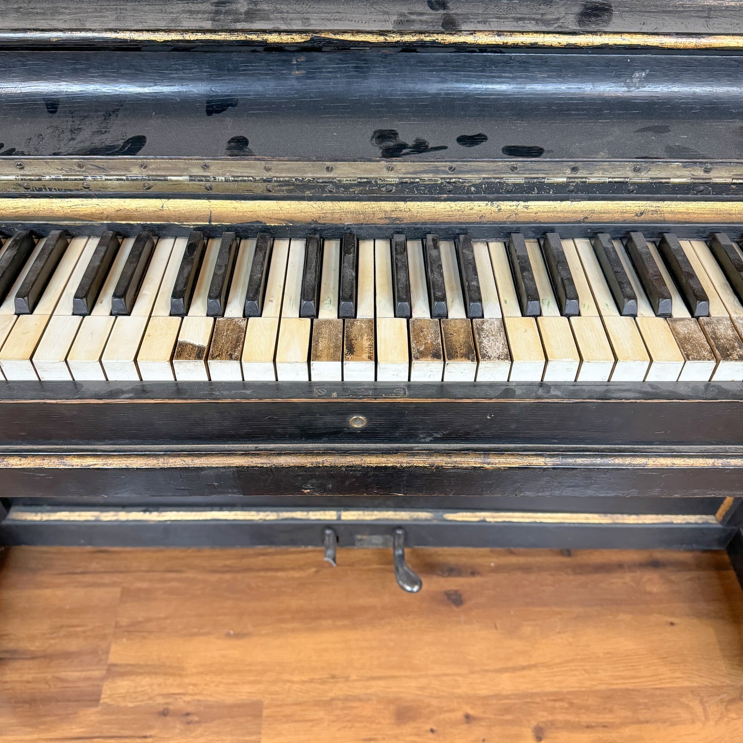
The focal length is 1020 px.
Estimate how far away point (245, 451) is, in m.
0.837
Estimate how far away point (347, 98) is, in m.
0.810
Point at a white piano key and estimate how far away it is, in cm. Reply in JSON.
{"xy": [62, 325], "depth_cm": 77.2}
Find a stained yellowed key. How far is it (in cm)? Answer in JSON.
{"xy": [96, 325], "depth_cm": 77.4}
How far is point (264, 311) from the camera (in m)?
0.783
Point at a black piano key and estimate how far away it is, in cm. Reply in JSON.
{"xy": [347, 275], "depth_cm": 79.4}
